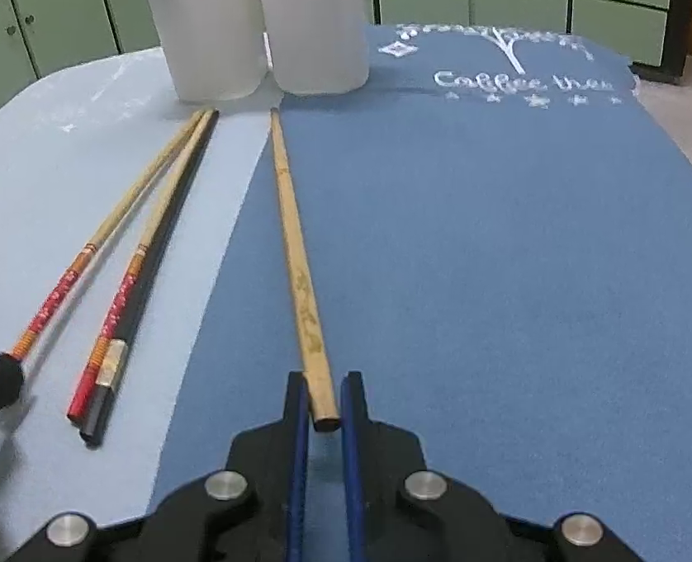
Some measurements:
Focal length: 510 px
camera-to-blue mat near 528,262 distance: 19.1 cm.
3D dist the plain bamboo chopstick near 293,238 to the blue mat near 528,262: 9.2 cm.
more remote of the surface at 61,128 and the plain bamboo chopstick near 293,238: The surface at 61,128.
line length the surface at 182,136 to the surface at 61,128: 13.6 cm.
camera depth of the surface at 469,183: 23.2 cm.
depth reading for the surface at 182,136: 28.6 cm.
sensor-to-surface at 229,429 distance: 14.8 cm.
